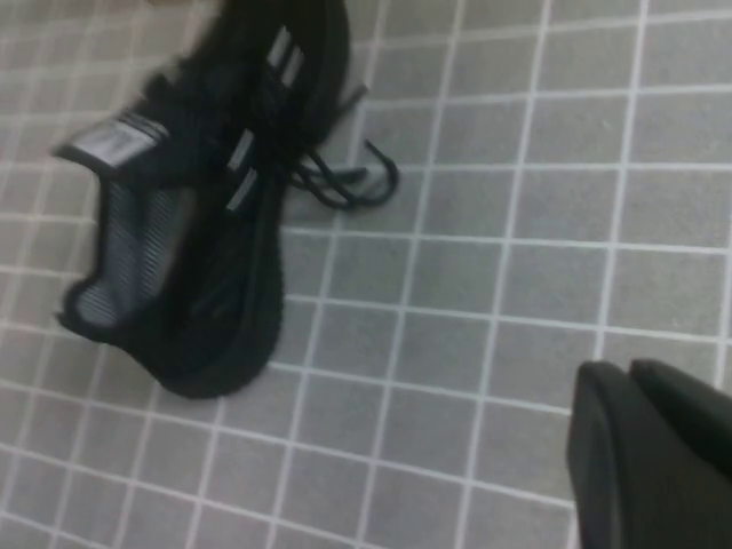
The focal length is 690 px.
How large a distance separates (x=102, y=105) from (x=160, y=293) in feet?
0.683

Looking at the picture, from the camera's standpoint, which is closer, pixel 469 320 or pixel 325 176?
pixel 469 320

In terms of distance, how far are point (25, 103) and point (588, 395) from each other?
0.533m

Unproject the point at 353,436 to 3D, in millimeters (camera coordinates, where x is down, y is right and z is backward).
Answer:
(78, -1, -347)

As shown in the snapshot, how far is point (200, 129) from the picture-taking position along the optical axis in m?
0.354

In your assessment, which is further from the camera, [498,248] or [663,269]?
[498,248]

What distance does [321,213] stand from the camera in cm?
39.0

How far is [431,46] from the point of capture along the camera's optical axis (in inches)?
15.34

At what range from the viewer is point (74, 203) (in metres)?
0.475

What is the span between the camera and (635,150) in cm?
32.5

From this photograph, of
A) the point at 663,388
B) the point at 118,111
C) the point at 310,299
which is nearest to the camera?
the point at 663,388

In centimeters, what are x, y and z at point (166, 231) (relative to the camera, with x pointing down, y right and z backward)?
(-2.6, -9.6, -34.7)

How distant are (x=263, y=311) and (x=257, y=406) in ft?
0.170

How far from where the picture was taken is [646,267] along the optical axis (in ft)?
1.016

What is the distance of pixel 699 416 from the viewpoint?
96mm

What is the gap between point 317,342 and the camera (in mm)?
369

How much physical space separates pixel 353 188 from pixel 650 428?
30.3cm

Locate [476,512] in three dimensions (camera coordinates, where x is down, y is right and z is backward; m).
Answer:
(0.105, 0.054, -0.314)

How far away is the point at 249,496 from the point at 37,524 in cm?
14.9

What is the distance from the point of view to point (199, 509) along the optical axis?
37.3 cm

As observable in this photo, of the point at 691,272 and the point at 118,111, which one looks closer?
the point at 691,272

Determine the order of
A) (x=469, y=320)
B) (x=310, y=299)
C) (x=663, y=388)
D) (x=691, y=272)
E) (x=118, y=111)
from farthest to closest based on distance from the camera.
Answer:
(x=118, y=111)
(x=310, y=299)
(x=469, y=320)
(x=691, y=272)
(x=663, y=388)

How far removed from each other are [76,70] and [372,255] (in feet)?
0.976
